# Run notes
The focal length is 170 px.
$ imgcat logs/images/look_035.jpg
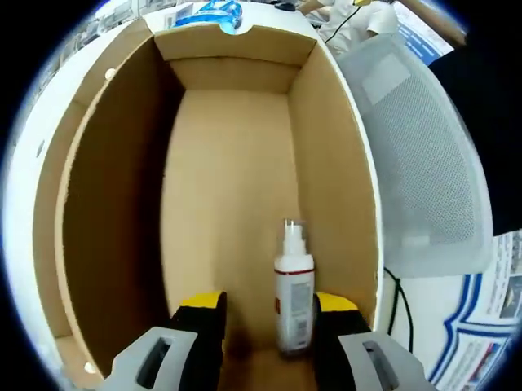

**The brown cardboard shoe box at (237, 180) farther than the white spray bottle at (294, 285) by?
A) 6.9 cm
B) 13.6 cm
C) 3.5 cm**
C

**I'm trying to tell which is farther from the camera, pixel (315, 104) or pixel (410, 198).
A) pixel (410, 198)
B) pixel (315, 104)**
A

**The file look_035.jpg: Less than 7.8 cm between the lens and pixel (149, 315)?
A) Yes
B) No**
B

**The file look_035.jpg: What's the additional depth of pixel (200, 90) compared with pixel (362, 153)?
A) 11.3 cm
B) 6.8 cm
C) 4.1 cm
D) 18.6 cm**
B

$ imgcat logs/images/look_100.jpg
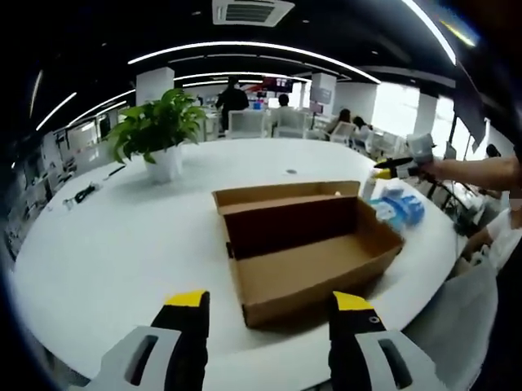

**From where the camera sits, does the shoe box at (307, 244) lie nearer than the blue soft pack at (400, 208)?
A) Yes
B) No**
A

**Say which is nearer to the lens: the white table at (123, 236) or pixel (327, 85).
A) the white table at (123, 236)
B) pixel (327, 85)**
A

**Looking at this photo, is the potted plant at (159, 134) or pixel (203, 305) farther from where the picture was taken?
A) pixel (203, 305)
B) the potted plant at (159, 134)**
B

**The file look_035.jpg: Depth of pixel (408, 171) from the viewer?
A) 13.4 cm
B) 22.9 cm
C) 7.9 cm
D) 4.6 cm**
B

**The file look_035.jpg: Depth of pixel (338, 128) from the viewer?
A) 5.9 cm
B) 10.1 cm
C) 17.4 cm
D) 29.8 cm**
B

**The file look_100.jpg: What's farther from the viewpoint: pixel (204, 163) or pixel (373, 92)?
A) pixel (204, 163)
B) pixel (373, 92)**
B

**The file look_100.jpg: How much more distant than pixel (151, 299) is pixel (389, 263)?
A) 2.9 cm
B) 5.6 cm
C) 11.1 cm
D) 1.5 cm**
B

